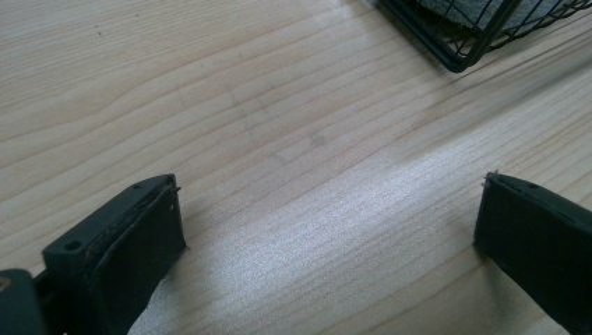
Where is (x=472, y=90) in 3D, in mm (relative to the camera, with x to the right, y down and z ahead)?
(72, -32, 122)

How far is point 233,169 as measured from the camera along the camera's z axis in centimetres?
10.7

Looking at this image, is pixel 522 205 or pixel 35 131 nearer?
pixel 522 205

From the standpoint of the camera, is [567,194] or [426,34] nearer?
[567,194]

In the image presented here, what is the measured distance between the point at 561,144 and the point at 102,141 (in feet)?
0.554

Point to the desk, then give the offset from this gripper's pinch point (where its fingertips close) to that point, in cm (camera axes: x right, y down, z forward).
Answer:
(278, 103), offset (-1.7, -3.2, 0.6)

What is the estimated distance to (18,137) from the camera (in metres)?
0.110

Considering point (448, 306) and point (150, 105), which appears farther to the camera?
point (150, 105)

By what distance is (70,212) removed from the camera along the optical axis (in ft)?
0.324

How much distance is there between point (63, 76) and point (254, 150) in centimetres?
8.8

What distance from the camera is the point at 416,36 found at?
12.9cm

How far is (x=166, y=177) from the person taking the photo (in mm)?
78

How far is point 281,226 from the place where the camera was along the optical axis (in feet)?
0.321

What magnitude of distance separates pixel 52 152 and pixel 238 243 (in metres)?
0.076

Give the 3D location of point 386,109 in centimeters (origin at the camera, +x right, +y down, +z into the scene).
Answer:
(3.5, -2.3, 11.8)

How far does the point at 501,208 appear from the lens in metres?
0.075

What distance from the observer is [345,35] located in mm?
136

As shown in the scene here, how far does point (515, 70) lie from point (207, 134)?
130 mm
